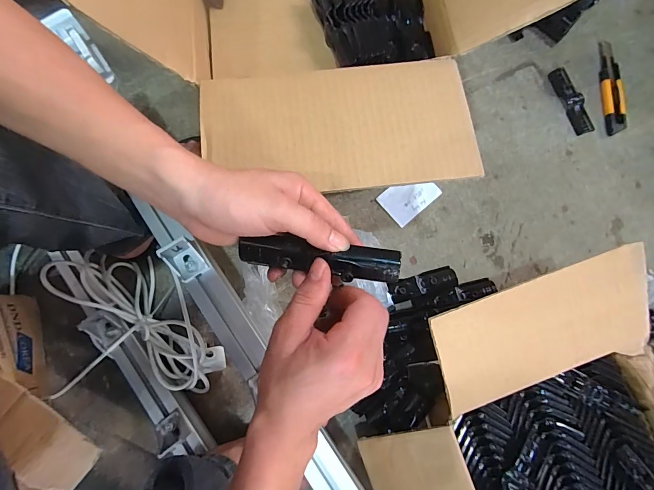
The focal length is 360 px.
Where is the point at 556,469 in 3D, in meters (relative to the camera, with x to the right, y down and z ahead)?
(0.299, 0.293, 0.469)

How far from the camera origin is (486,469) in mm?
467

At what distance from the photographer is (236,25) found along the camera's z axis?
0.45 m

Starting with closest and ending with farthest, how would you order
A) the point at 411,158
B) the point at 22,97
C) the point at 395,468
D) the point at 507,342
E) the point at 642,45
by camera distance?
the point at 22,97, the point at 411,158, the point at 507,342, the point at 395,468, the point at 642,45

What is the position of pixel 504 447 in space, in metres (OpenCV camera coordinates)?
(0.236, 0.269, 0.478)

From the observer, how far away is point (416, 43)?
1.444 feet

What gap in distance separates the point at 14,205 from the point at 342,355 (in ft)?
0.92

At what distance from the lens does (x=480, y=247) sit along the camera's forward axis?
24.00 inches

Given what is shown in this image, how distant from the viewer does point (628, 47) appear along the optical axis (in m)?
0.69

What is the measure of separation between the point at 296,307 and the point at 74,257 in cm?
46.3

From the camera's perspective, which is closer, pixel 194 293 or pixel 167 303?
pixel 194 293

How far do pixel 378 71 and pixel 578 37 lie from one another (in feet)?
1.91

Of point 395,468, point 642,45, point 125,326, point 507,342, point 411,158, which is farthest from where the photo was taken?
point 642,45

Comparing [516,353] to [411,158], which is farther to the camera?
[516,353]

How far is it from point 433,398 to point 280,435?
0.33 meters

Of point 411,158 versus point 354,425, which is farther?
point 354,425

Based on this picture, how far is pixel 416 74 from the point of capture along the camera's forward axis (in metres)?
0.37

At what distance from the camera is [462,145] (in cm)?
33.7

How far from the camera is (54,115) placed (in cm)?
23.2

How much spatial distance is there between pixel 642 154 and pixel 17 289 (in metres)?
1.10

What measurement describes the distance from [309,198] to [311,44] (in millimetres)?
270

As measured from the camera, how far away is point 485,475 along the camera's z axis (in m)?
0.47

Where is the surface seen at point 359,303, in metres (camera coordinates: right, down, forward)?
(0.023, 0.041, 0.253)
